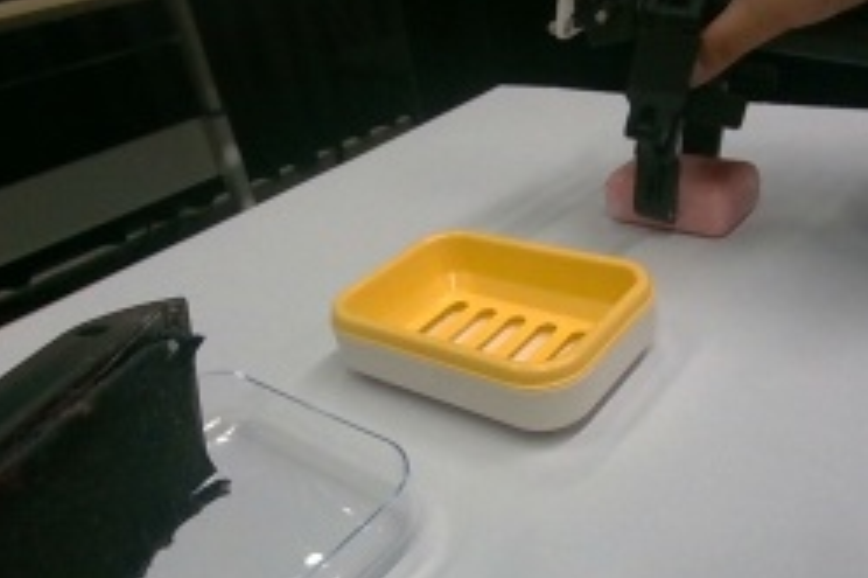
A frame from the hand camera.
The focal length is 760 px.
Locate the pink rounded rectangular soap bar first; is the yellow soap dish seen at (502, 324) on its left or right side in the image?
left

Assuming the pink rounded rectangular soap bar stays put, should the yellow soap dish seen at (502, 324) be carried down or up in the picture to reach it?
up

Is a finger opening of 10 cm wide enough for the yellow soap dish seen at (502, 324)? (yes/no)
No.

